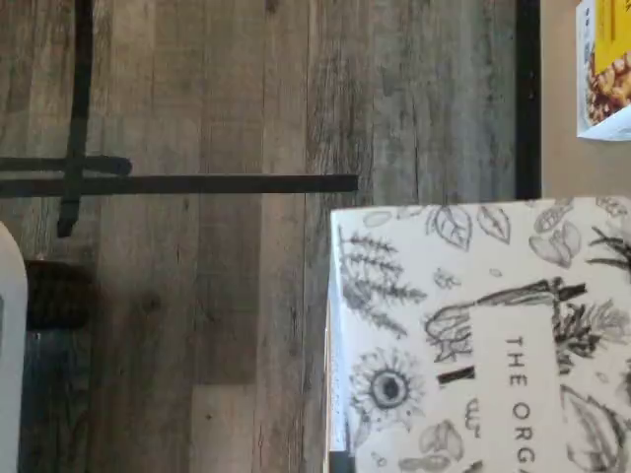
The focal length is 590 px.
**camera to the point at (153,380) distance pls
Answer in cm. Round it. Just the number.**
60

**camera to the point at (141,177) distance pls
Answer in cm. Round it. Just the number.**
63

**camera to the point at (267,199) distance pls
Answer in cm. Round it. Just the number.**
63

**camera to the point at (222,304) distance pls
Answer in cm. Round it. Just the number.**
62

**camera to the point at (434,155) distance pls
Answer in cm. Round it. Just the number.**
64

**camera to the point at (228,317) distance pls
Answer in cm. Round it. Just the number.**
61

